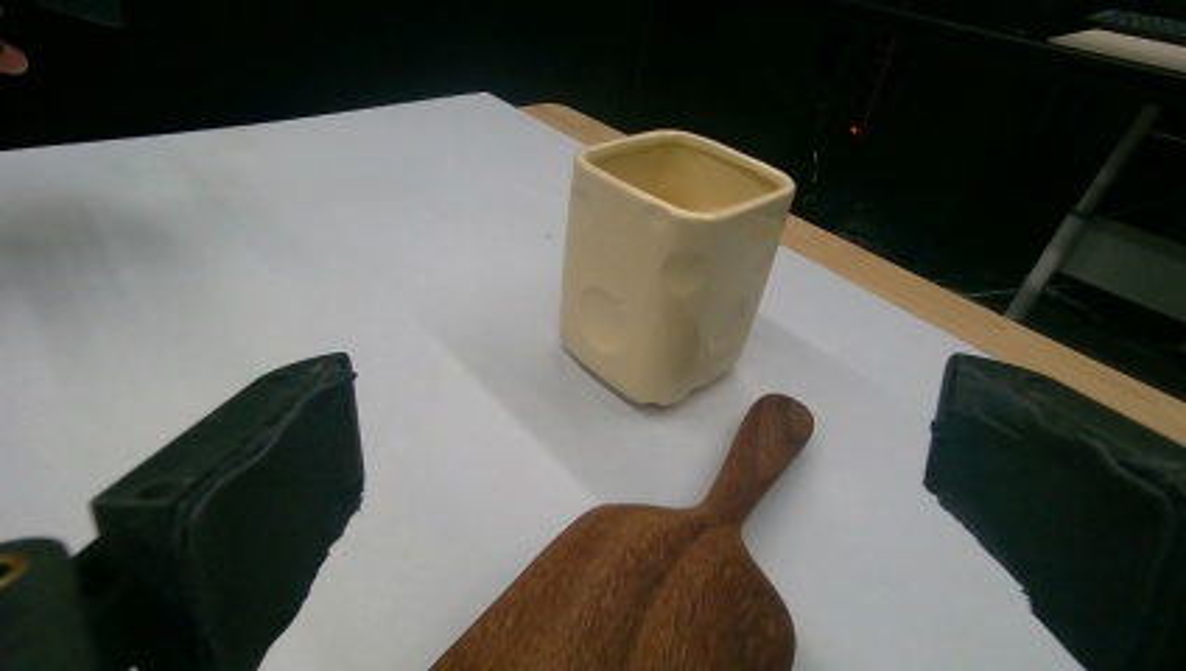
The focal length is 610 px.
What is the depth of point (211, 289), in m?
0.343
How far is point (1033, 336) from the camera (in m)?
0.425
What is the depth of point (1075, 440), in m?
0.066
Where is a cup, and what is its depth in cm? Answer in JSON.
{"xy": [675, 264], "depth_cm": 24.6}
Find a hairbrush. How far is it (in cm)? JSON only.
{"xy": [658, 580], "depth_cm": 18.5}
